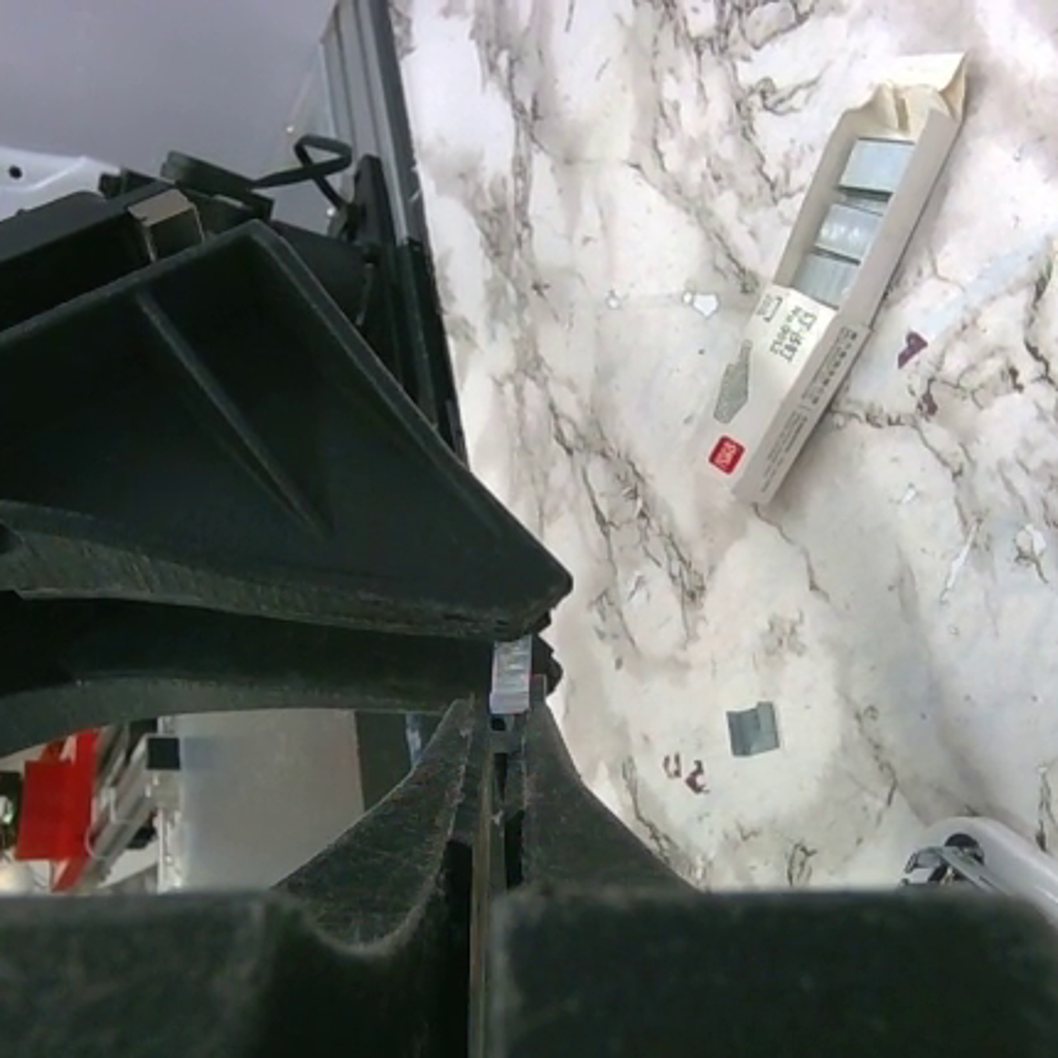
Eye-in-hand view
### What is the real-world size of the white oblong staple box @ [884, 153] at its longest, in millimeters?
approximately 118 millimeters

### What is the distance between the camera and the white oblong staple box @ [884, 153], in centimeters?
approximately 24.8 centimeters

